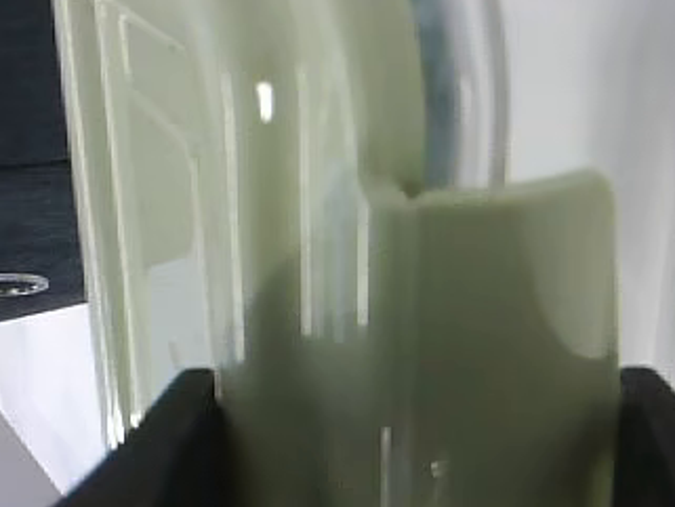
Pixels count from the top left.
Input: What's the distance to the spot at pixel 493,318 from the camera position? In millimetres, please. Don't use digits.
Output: ninety-one millimetres
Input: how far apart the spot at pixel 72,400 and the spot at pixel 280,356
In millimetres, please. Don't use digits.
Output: five hundred six millimetres
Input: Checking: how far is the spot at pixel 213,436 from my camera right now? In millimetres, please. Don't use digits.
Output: one hundred five millimetres
